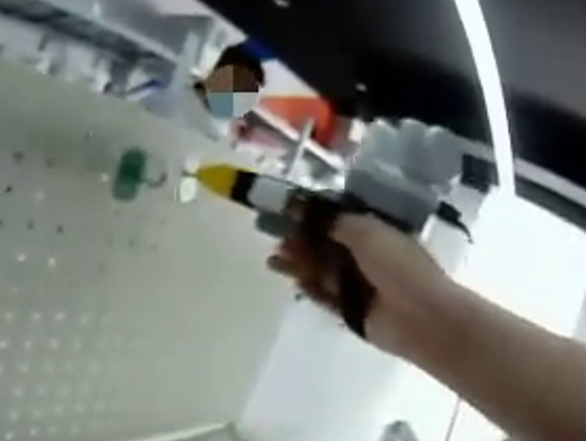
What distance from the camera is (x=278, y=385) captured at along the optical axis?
0.90 meters

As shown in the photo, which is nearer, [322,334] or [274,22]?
[322,334]

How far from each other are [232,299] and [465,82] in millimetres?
3834

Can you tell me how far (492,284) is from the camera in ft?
16.15

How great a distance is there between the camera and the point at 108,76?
279.7 centimetres

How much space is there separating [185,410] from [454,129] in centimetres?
480.5

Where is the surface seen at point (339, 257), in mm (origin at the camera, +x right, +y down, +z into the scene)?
(33, 25, 323)

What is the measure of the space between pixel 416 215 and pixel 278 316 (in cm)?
38.8

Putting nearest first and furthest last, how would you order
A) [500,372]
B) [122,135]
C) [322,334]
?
[500,372] < [122,135] < [322,334]

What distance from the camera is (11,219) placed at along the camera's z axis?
28.1 cm

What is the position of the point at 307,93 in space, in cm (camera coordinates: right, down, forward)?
(22.4, -137.4, 475.1)

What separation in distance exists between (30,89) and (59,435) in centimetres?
34.0

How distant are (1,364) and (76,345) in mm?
76

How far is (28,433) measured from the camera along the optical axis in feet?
1.10

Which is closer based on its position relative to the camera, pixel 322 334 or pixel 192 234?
pixel 192 234

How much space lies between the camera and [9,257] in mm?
286

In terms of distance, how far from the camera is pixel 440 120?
4639 mm

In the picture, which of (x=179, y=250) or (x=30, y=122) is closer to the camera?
(x=30, y=122)

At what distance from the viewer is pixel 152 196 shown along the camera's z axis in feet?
1.27

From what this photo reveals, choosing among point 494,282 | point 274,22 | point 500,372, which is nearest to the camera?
point 500,372

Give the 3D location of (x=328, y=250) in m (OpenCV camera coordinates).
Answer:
(0.026, 0.021, 0.324)

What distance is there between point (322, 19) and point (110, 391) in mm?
3479

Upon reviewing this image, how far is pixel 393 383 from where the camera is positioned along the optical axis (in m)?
1.34
